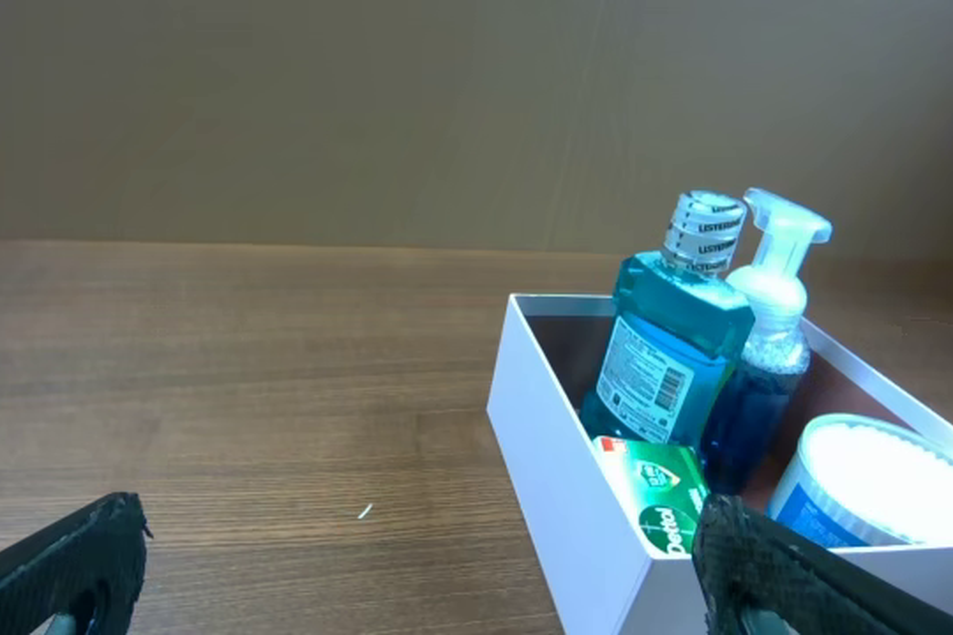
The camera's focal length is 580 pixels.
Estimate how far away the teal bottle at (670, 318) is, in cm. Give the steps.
Actual size ≈ 7.0 cm
Opposite edges: (614, 303), (745, 340)
Size in the image = √((745 - 614)² + (340 - 303)²) = 136 px
Distance = focal length × actual size / size in the image = 580 × 7.0 / 136 = 29.9 cm
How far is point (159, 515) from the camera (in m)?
0.300
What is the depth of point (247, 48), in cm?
50.9
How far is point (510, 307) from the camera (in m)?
0.347
